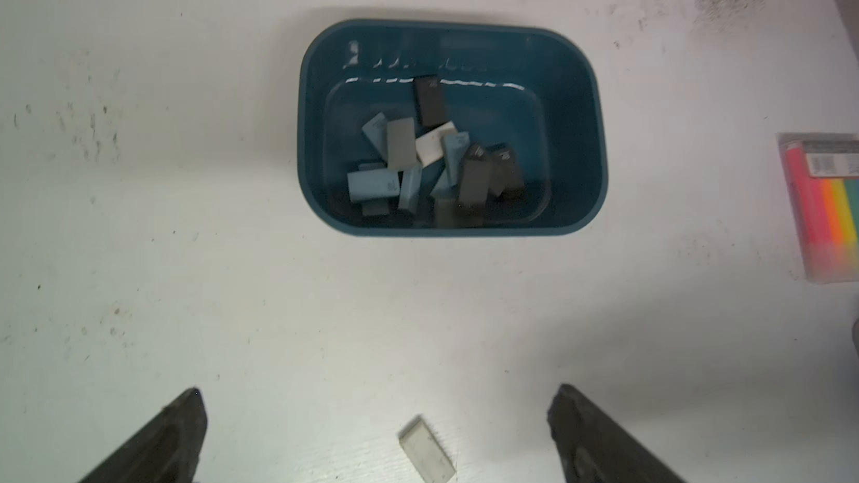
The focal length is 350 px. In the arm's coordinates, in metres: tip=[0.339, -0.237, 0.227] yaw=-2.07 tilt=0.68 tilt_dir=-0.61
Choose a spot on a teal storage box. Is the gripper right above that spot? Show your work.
Teal storage box: at (584, 142)
Going straight down, the gripper lands at: (359, 323)
Offset right in the picture ~ 0.189 m
Offset up in the picture ~ 0.143 m
Picture right, in the arm's axes = (cos(yaw), sin(yaw)) = (cos(-2.07), sin(-2.07)) = (-0.479, -0.878)
Picture up, in the arm's axes = (-sin(yaw), cos(yaw)) = (0.878, -0.479)
Move = offset right * picture right + offset up * picture up = 0.189 * (-0.479, -0.878) + 0.143 * (0.878, -0.479) = (0.035, -0.234) m
New position = tip + move = (0.339, -0.237) + (0.035, -0.234) = (0.374, -0.471) m
Distance to move = sqrt(0.035**2 + (-0.234)**2) = 0.237 m
Lined up (within 0.02 m)? 0.237 >= 0.02, so no
